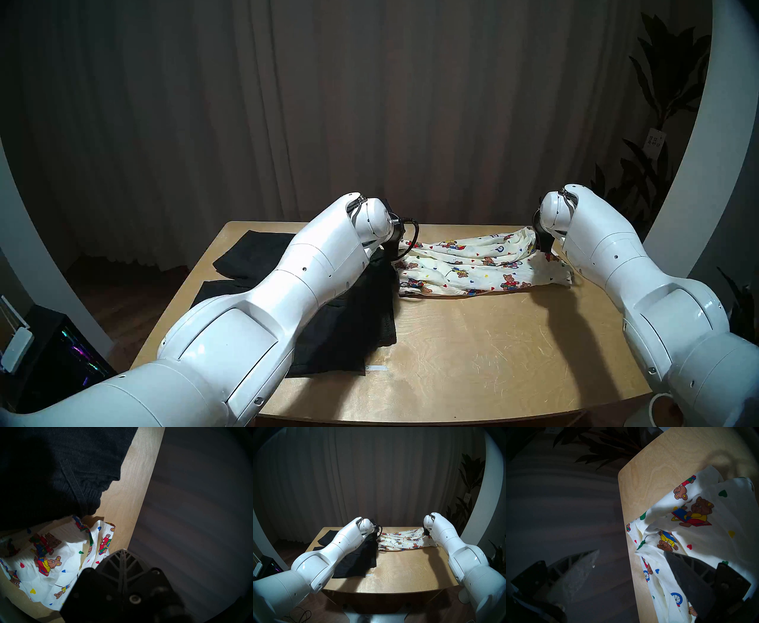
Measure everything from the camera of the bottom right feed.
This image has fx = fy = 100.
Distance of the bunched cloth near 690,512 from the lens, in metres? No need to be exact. 0.11 m
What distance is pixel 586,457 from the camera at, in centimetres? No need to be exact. 66 cm
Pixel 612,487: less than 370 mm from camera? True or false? false
